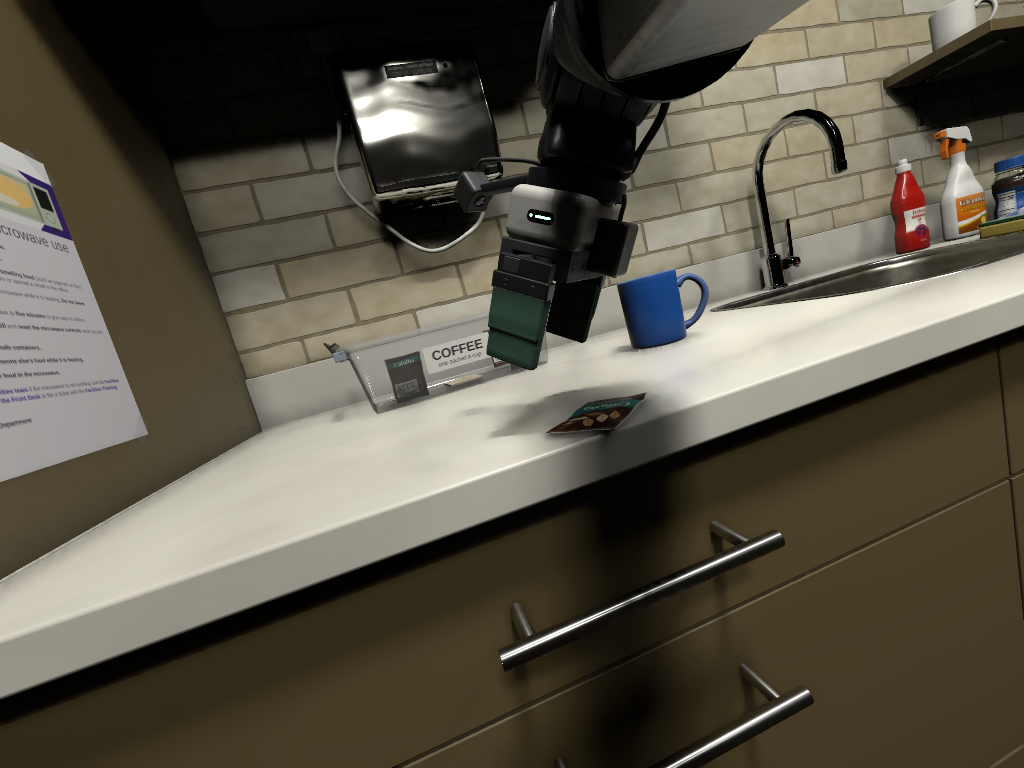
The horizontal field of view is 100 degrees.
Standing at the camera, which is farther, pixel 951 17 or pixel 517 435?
pixel 951 17

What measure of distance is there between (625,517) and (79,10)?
3.240 feet

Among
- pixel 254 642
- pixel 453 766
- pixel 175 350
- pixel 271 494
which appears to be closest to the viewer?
pixel 254 642

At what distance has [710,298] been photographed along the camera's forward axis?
1050 mm

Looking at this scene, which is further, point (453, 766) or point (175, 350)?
point (175, 350)

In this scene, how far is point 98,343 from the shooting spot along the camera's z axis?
0.449 meters

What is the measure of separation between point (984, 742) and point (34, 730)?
762 millimetres

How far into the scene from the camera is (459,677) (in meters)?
0.282

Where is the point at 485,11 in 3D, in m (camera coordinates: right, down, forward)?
(-0.055, -0.769, 0.884)

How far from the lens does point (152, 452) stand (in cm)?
48.5

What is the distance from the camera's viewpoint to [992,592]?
1.337 ft

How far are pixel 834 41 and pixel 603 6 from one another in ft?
4.669

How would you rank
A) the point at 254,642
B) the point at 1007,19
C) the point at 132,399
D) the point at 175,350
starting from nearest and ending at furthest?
the point at 254,642
the point at 132,399
the point at 175,350
the point at 1007,19

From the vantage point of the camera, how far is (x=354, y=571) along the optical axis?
0.854 ft

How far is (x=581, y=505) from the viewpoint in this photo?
11.60 inches

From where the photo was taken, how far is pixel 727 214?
1060 mm

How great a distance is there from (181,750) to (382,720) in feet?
0.360

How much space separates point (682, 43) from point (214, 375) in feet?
2.541

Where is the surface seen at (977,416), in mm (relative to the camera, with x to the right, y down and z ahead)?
(419, 29, 385)

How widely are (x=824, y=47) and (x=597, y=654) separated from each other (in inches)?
59.40

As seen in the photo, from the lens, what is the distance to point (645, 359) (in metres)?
0.507

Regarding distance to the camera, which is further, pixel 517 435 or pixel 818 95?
pixel 818 95

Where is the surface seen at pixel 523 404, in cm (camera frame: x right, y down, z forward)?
(1.2, 2.1, 42.9)
